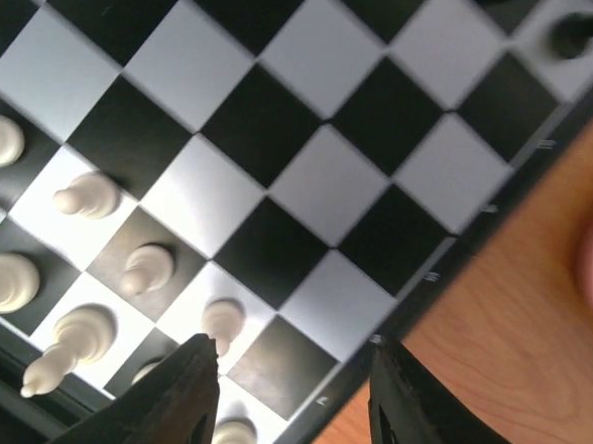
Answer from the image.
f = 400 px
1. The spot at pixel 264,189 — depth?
13.9 centimetres
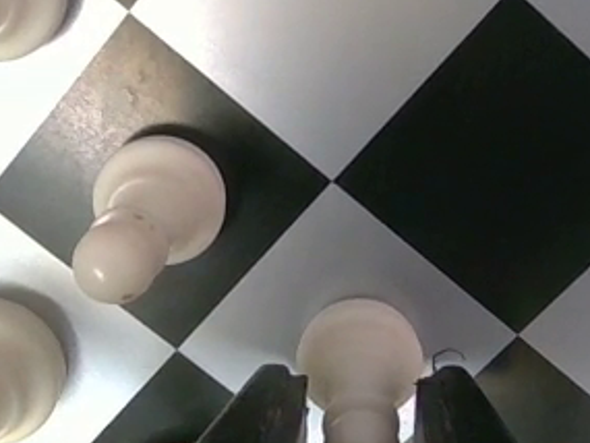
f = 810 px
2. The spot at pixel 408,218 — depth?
10.0 centimetres
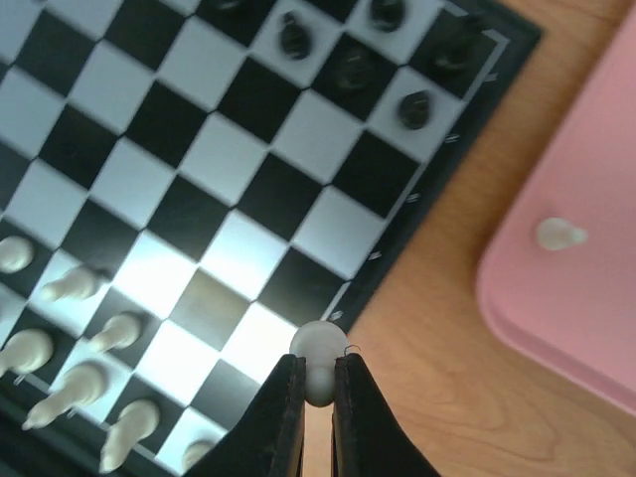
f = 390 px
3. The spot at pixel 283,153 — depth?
17.9 centimetres
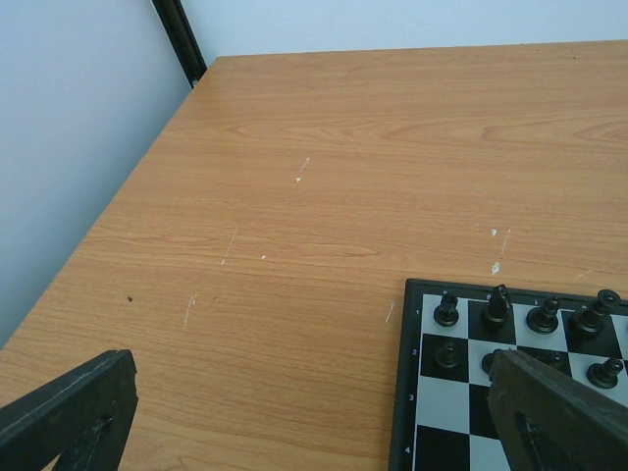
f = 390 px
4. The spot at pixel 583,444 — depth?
6.3 centimetres
